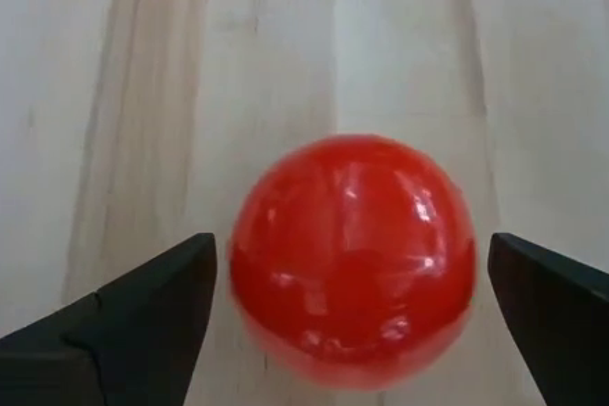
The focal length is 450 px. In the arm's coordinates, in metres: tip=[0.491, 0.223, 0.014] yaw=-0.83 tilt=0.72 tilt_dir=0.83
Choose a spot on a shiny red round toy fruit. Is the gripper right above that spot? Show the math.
Shiny red round toy fruit: pixel (355, 248)
Spot straight below the gripper: (367, 252)
Offset right in the picture ≈ -0.003 m
Offset up in the picture ≈ -0.003 m
Picture right, in the arm's axes = (cos(yaw), sin(yaw)) = (cos(-0.83), sin(-0.83)) = (0.675, -0.738)
Picture up, in the arm's axes = (-sin(yaw), cos(yaw)) = (0.738, 0.675)
Move = offset right · picture right + offset up · picture up = -0.003 · (0.675, -0.738) + (-0.003) · (0.738, 0.675) = (-0.004, 0.000) m
New position = tip + move = (0.491, 0.223) + (-0.004, 0.000) = (0.487, 0.223) m
Distance to move = √((-0.004)² + 0.000²) = 0.004 m
Lined up (within 0.02 m)? 0.004 < 0.02, so yes
